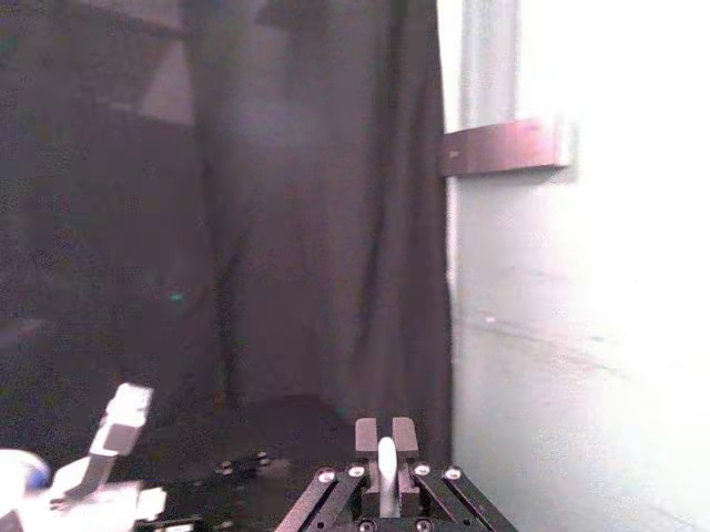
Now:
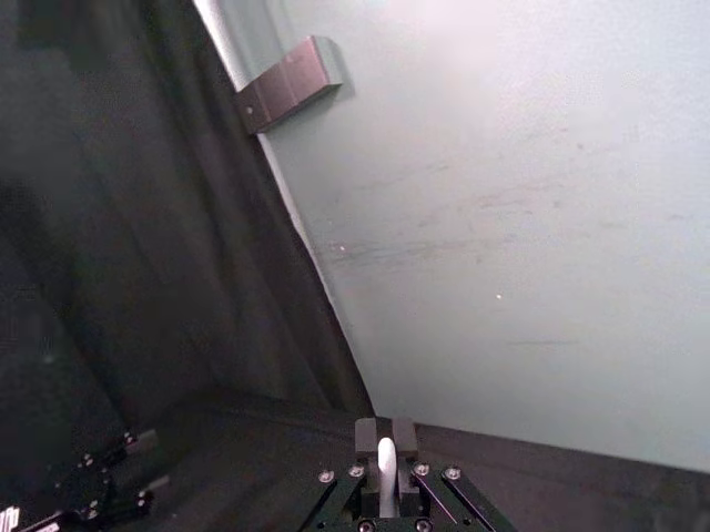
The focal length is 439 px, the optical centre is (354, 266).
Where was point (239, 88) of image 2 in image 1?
[449, 130]
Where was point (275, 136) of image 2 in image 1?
[467, 187]
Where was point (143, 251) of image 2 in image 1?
[305, 250]
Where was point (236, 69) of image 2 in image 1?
[454, 113]
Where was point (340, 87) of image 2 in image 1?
[564, 168]
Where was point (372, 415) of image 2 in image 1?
hidden
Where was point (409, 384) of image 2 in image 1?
[503, 479]
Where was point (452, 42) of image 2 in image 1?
out of view
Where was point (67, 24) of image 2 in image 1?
[323, 29]
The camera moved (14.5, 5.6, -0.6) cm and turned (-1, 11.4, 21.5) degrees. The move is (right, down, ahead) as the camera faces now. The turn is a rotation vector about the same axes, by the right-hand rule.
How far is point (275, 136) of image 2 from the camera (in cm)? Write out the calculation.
Match in image 1: (467, 187)
Lens distortion: small
Corrected for the turn = (467, 187) rotated by (1, -11.4, -21.5) degrees = (342, 162)
Shift in x = 342 - 275 = 67 px
Pixels from centre = 342 - 354 = -12 px
Depth = (focal length · move right - pixels from centre · move ahead) / shift = (439 · 14.5 - (-12) · (-0.6)) / 67 = (6365.5 - 7.2) / 67 = 6358.3 / 67 = 94.9 cm
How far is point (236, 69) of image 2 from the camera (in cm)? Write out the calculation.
Match in image 1: (454, 113)
Lens distortion: small
Corrected for the turn = (454, 113) rotated by (1, -11.4, -21.5) degrees = (304, 97)
Shift in x = 304 - 236 = 68 px
Pixels from centre = 304 - 354 = -50 px
Depth = (focal length · move right - pixels from centre · move ahead) / shift = (439 · 14.5 - (-50) · (-0.6)) / 68 = (6365.5 - 30) / 68 = 6335.5 / 68 = 93.2 cm
